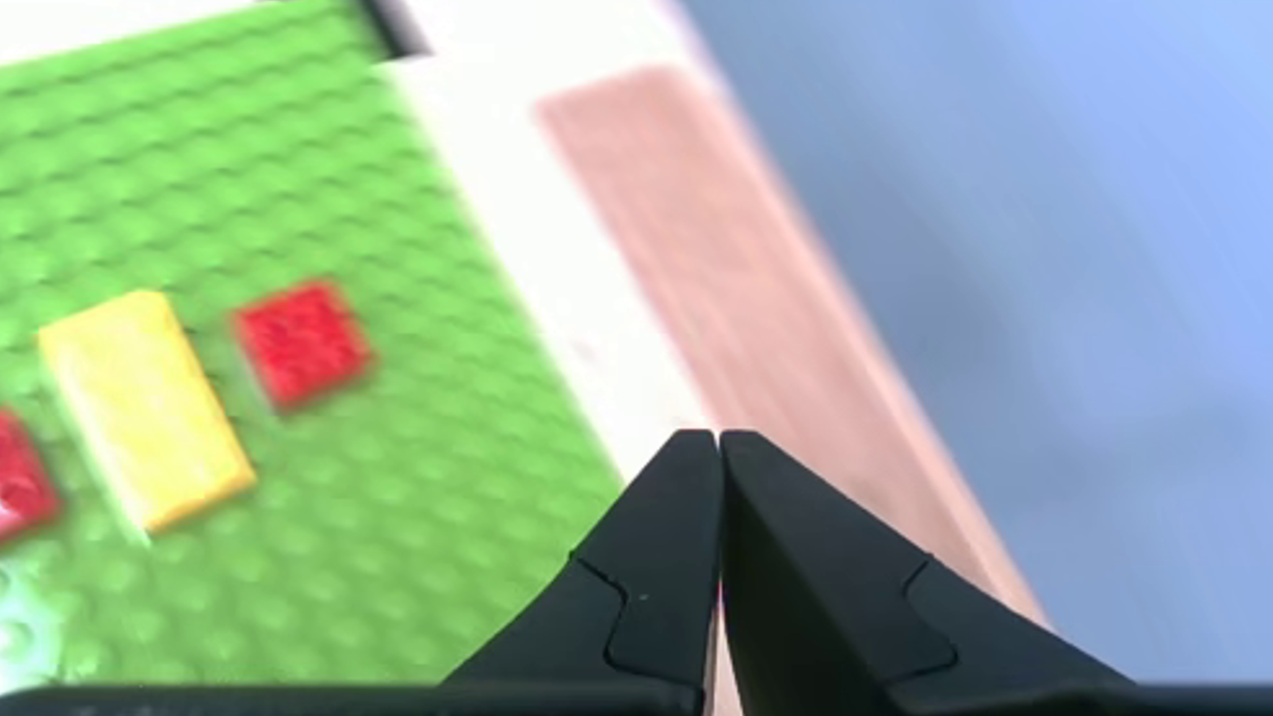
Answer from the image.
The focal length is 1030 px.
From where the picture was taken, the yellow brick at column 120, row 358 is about 30.0 centimeters away.
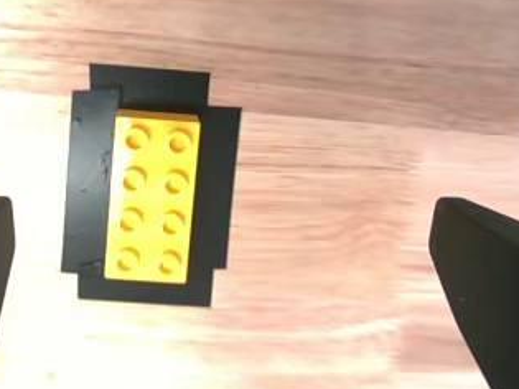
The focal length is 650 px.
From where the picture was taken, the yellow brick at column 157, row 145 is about 25.3 centimeters away.
